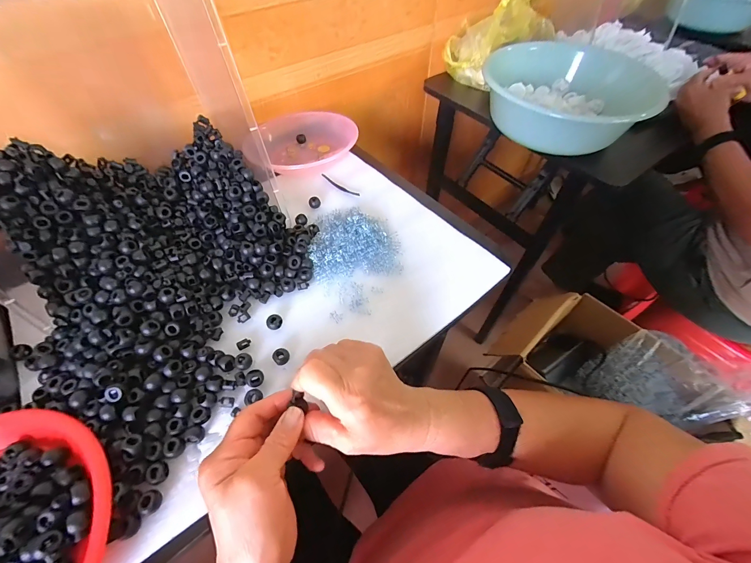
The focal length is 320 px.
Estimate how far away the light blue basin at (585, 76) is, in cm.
57.3
